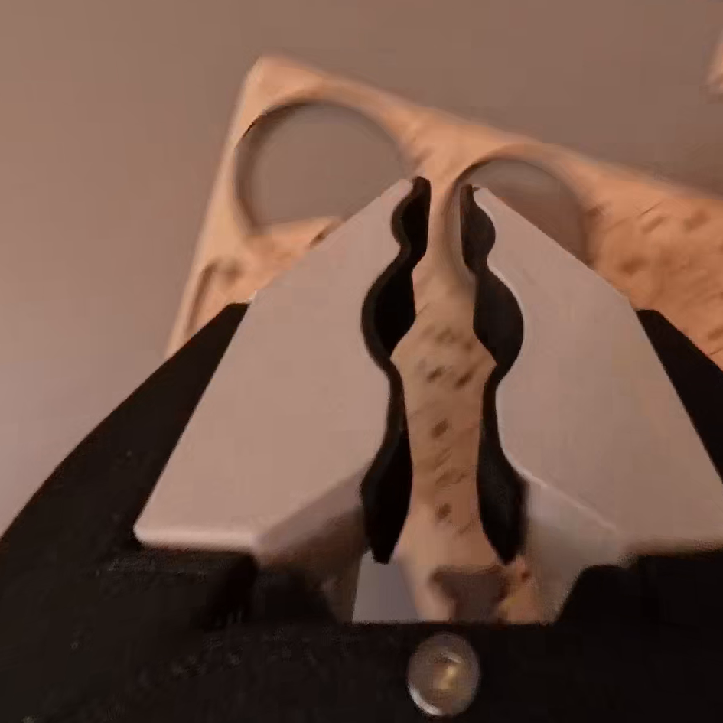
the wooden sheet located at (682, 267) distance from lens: 19.3 cm
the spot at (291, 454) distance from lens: 7.8 cm
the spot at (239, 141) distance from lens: 18.2 cm
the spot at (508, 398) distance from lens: 8.1 cm
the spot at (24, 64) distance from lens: 17.6 cm
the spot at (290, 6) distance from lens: 18.2 cm
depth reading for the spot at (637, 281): 19.2 cm
